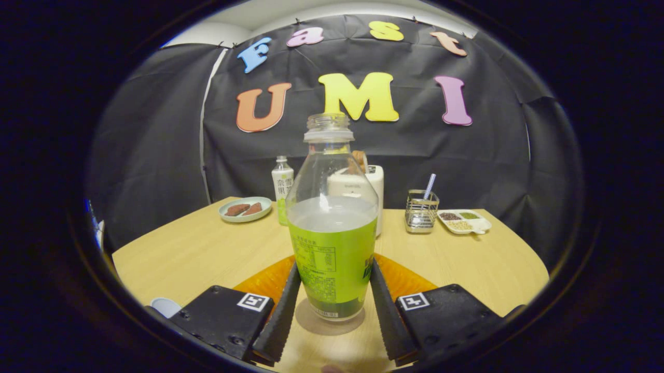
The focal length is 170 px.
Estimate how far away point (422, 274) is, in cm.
23.5
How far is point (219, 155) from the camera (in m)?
0.748
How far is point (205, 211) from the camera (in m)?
0.518
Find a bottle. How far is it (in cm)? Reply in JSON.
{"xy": [330, 213], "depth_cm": 9.1}
